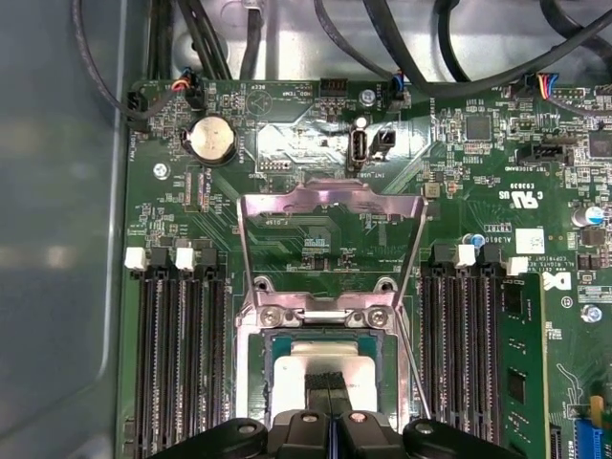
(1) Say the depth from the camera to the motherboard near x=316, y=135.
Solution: That's 176 millimeters.
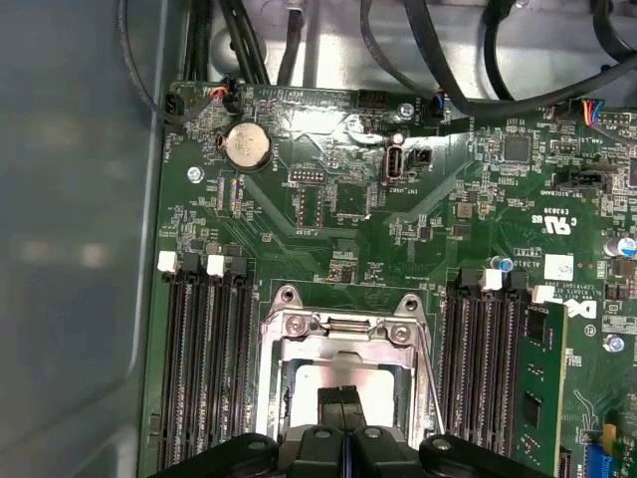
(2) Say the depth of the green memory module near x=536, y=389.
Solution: That's 158 millimeters.
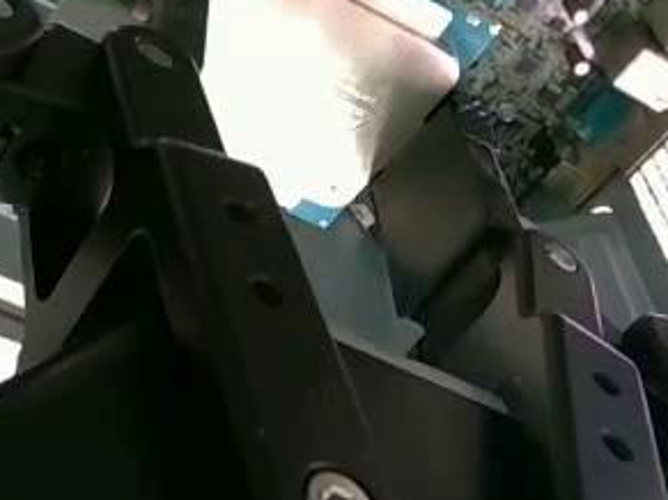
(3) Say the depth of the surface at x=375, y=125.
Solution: That's 154 millimeters.
